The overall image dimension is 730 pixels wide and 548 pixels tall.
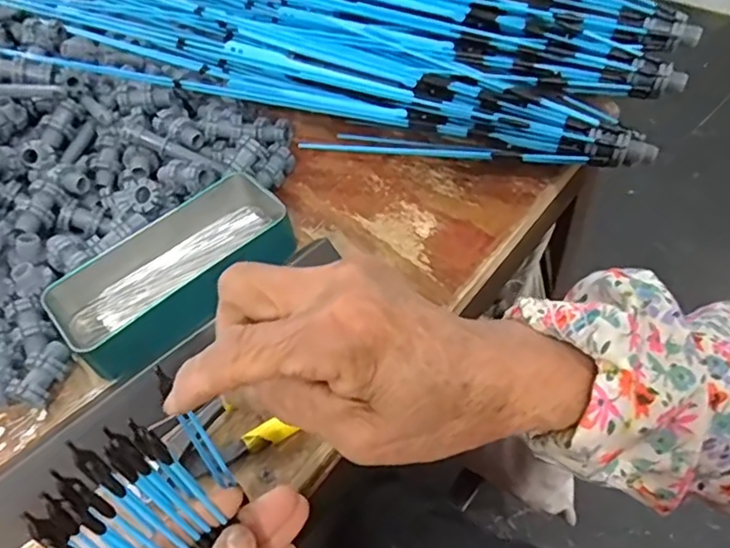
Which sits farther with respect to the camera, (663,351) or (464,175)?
(464,175)

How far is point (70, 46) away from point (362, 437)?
445mm

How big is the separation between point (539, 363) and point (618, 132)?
224mm

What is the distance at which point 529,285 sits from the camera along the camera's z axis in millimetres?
618

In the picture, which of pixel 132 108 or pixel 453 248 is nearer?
pixel 453 248

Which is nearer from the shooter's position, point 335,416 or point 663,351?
point 335,416

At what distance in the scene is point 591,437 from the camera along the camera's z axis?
8.74 inches

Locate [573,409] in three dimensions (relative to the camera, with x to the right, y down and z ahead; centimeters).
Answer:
(8.0, 5.2, 21.9)

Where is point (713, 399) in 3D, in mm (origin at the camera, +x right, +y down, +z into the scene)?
(149, 54, 243)

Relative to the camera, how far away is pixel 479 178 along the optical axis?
0.433 m

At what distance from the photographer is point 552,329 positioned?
241mm

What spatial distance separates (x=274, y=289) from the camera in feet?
0.694

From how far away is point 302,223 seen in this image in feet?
1.406

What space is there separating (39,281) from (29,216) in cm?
5.1

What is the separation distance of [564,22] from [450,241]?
0.174 meters

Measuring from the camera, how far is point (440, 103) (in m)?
0.409

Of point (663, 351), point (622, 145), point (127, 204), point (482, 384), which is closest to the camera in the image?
point (482, 384)

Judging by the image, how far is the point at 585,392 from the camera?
0.221 m

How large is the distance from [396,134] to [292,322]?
28.0 cm

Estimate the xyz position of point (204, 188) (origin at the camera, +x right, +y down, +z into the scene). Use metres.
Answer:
(-0.113, -0.060, 0.416)

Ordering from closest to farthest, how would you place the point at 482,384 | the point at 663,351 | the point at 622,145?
the point at 482,384
the point at 663,351
the point at 622,145

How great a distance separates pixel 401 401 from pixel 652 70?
1.088ft

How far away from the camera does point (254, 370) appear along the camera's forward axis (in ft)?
0.626
